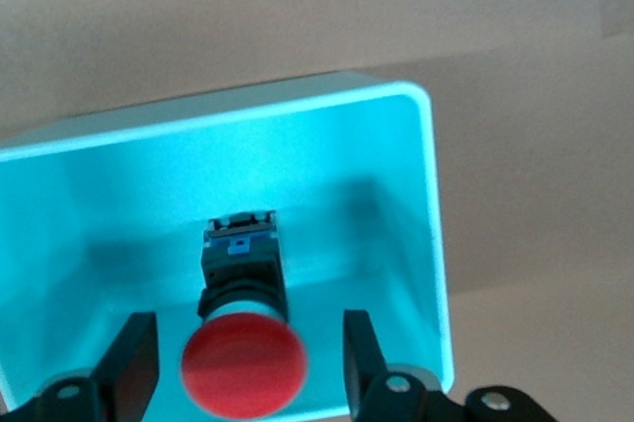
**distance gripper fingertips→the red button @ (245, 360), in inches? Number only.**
0.5

